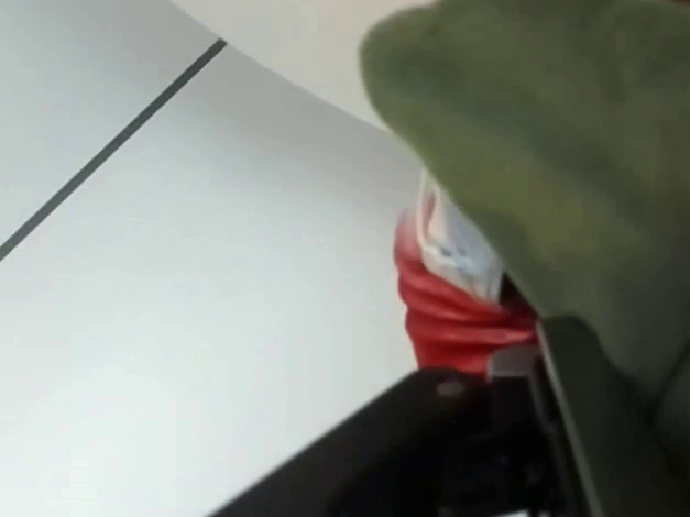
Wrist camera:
depth to the point at x=326, y=268: 1062 mm
real distance the point at x=459, y=385 to the point at x=326, y=268: 945 mm
farther item, the point at x=678, y=391 vs the point at x=221, y=329: the point at x=221, y=329
depth offset the point at x=236, y=147 relative to the point at x=368, y=472: 971 mm
the point at x=459, y=385-the point at x=195, y=304 closer to camera: the point at x=459, y=385
the point at x=236, y=147 ↔ the point at x=368, y=472 distance: 996 mm
the point at x=195, y=304 distance from the point at x=678, y=391: 933 mm
